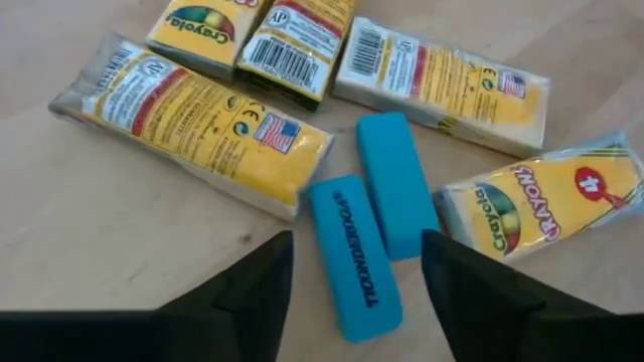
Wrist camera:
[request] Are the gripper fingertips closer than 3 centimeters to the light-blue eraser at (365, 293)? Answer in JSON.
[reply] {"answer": true}
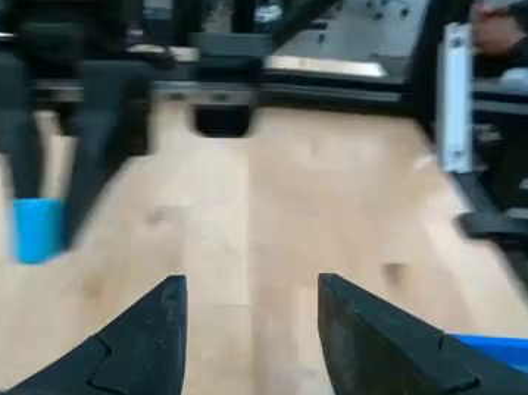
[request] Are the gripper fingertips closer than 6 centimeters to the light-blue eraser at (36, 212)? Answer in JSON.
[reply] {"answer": false}
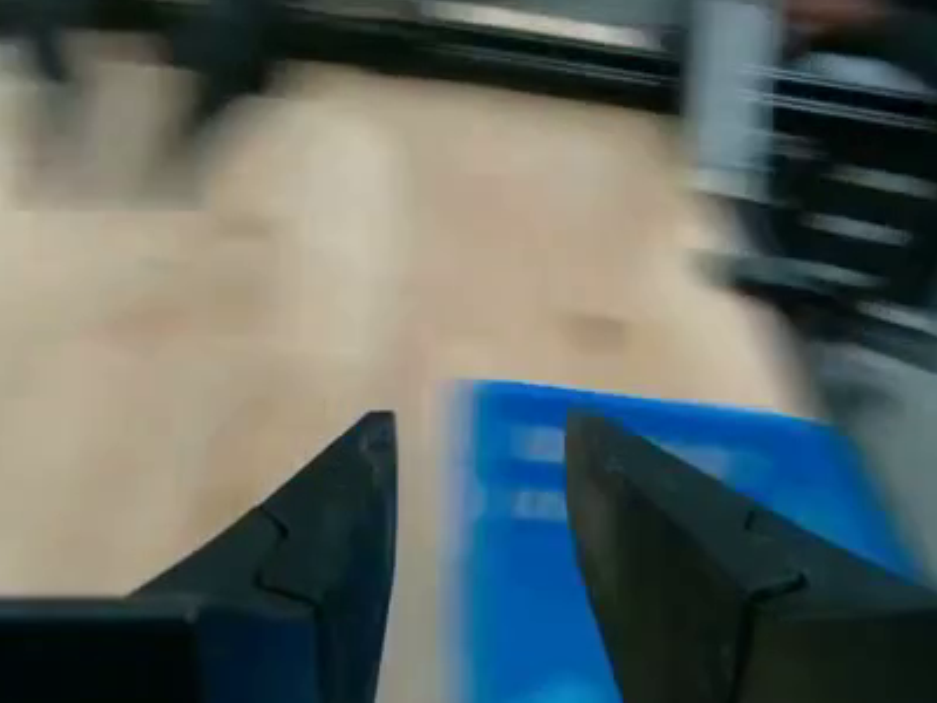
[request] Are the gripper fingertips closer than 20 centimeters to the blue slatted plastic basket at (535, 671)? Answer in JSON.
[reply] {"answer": true}
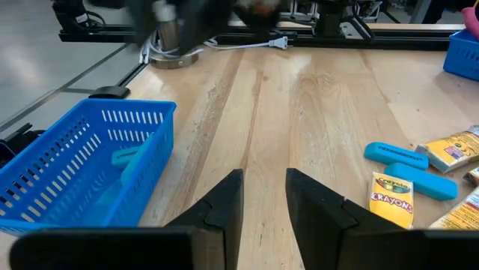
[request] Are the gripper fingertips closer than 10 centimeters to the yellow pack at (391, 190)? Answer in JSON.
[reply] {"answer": false}
